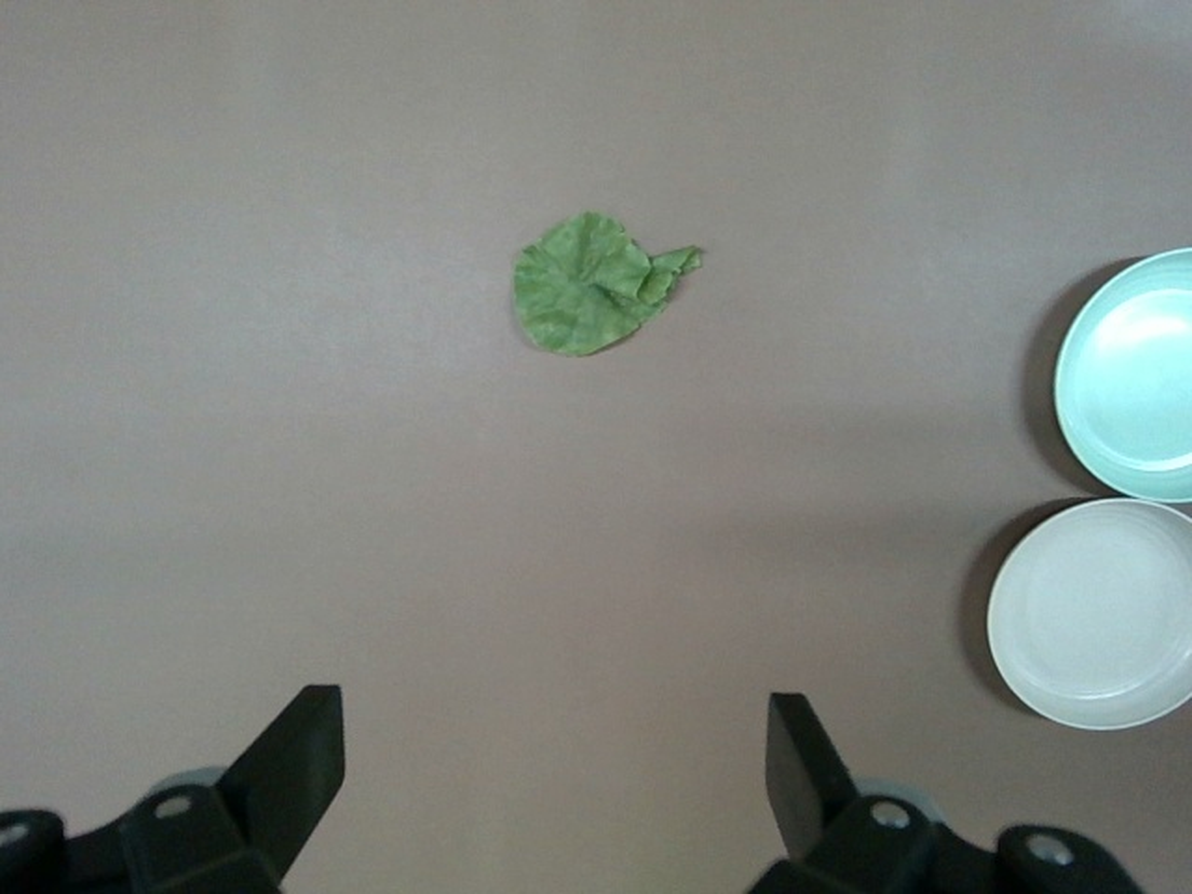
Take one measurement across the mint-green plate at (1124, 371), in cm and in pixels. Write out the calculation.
True size ≈ 17.3 cm
Opposite edges: (1123, 272), (1123, 492)
Size in pixels = 492 - 272 = 220 px
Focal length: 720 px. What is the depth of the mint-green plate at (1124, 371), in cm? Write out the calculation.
Distance from the camera = focal length * true size / size in pixels = 720 * 17.3 / 220 = 56.6 cm
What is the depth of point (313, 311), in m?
0.60
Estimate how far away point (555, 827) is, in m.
0.65
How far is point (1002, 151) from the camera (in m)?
0.56
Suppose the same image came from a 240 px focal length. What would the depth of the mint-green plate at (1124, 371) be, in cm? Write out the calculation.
Distance from the camera = focal length * true size / size in pixels = 240 * 17.3 / 220 = 18.9 cm
